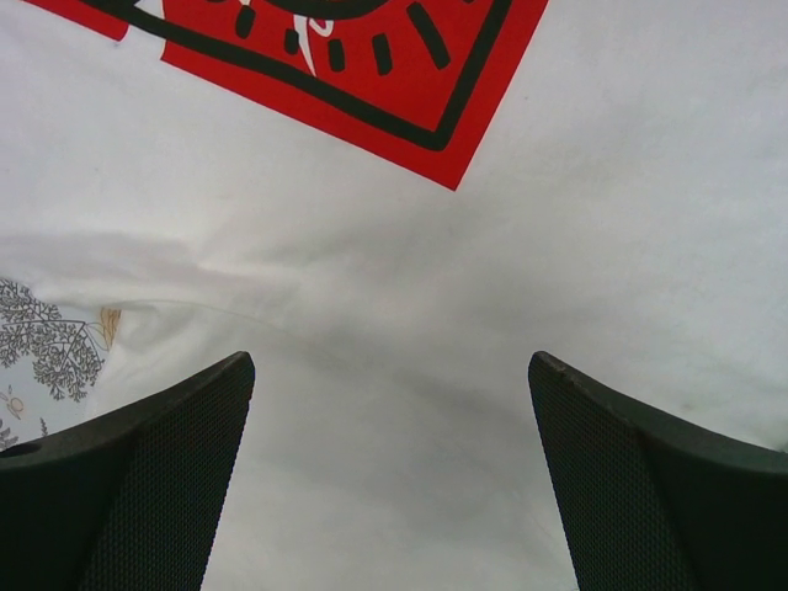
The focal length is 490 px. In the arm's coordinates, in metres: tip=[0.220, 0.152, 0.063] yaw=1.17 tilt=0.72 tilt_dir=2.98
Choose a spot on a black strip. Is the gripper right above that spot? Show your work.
Black strip: pixel (382, 48)
Going straight down, the gripper lands at: (417, 326)
Offset right in the image: about -0.013 m
Offset up in the image: about 0.106 m
Image right, in the arm's axes = (cos(yaw), sin(yaw)) = (cos(1.17), sin(1.17)) = (0.390, 0.921)
Image up, in the arm's axes = (-sin(yaw), cos(yaw)) = (-0.921, 0.390)
Move = offset right * image right + offset up * image up = -0.013 * (0.390, 0.921) + 0.106 * (-0.921, 0.390) = (-0.103, 0.029) m
New position = tip + move = (0.220, 0.152) + (-0.103, 0.029) = (0.117, 0.181) m
Length of the move = sqrt((-0.103)^2 + 0.029^2) = 0.107 m
Lined up (within 0.02 m)? 0.107 >= 0.02, so no
